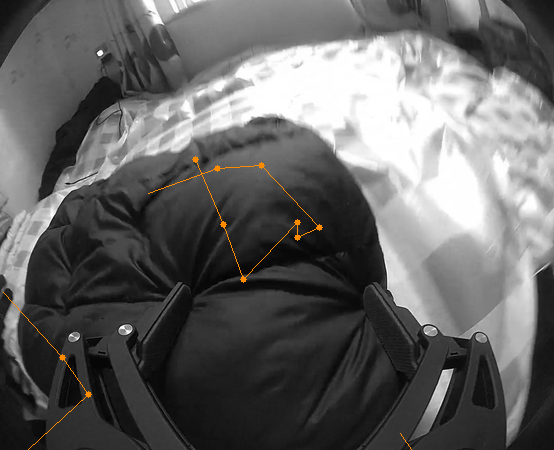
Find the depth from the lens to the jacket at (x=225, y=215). Depth: 116 millimeters.
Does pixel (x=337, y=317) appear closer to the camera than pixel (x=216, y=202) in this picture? yes
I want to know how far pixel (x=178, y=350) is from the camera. Estimated at 75 millimeters.
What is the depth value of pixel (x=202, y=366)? I'd say 71 millimeters.
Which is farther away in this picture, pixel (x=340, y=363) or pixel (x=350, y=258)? Pixel (x=350, y=258), I'd say.
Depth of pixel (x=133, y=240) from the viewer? Around 124 millimeters.
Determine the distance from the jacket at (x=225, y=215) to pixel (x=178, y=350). roughly 75 millimeters
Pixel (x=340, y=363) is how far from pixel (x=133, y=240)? Close to 147 millimeters.
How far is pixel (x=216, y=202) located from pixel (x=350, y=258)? Just about 83 millimeters.
